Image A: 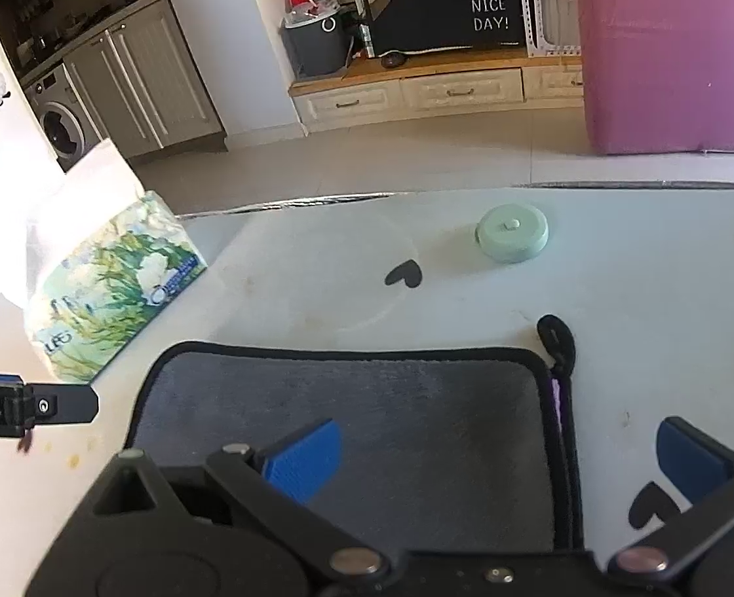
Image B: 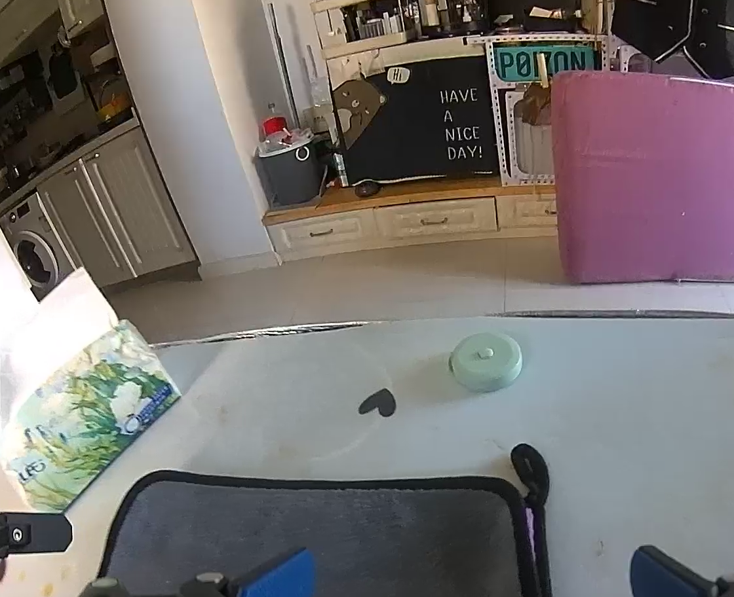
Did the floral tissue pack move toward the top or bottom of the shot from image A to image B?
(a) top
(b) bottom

b

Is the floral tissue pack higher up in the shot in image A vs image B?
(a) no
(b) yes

b

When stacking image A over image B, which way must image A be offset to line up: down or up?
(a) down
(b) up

a

